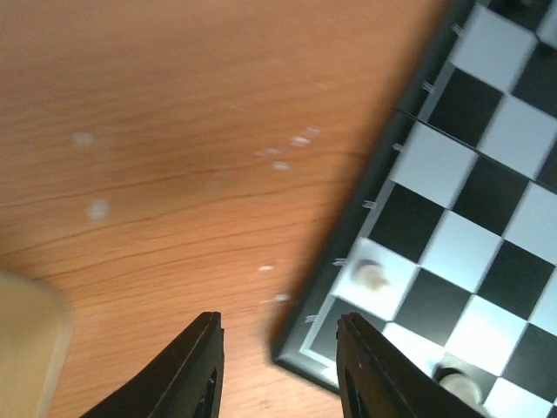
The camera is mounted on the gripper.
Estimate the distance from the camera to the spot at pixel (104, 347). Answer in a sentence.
It's about 0.183 m away.
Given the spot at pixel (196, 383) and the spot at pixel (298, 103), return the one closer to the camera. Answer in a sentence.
The spot at pixel (196, 383) is nearer.
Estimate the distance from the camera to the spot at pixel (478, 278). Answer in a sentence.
It's 0.170 m away.
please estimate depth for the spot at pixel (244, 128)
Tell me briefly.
Maybe 0.182 m.
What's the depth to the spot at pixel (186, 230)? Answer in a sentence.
It's 0.183 m away.
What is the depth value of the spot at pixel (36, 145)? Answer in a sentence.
It's about 0.180 m away.
